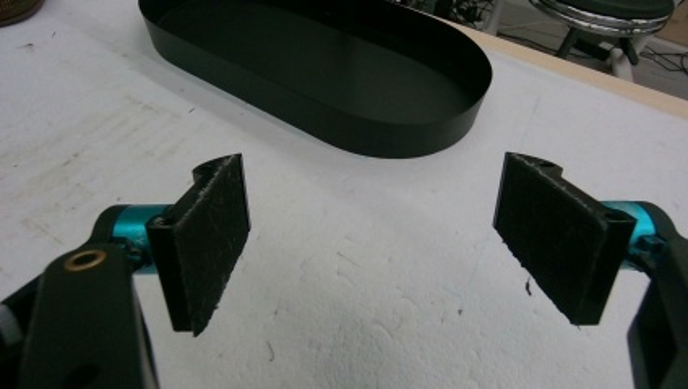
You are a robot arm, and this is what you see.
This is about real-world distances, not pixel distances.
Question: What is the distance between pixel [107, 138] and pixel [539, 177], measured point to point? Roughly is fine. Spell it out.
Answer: Nine inches.

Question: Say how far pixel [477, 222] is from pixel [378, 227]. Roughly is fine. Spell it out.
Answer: Two inches.

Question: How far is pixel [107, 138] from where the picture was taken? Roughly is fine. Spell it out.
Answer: Nine inches.

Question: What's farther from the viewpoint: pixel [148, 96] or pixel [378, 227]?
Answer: Pixel [148, 96].

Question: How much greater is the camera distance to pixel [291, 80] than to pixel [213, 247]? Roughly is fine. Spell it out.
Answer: Seven inches.

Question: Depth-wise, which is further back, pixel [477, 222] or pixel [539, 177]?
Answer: Pixel [477, 222].

